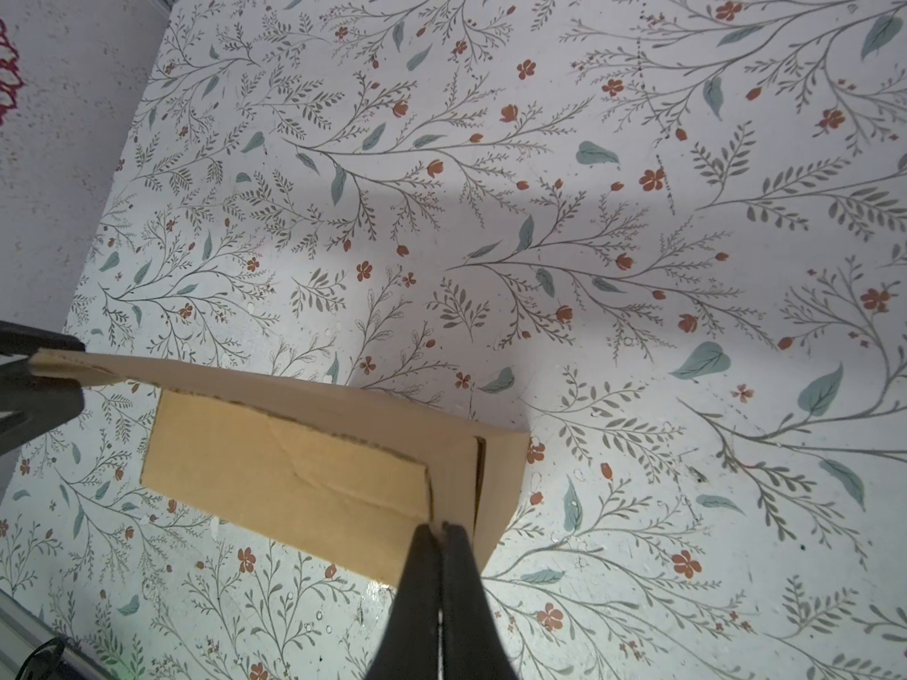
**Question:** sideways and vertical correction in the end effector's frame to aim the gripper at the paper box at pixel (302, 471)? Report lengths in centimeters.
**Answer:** Left 5.5 centimeters, down 2.4 centimeters

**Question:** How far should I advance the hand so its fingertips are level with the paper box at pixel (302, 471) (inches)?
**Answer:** Roughly 1.9 inches

